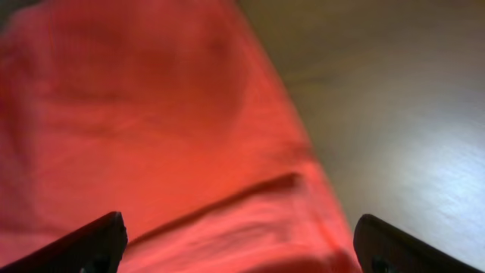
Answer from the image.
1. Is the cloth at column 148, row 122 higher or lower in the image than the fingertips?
higher
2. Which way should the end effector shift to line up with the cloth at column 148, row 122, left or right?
left
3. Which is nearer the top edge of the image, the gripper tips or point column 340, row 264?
the gripper tips
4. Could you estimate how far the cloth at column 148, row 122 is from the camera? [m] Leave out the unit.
0.222
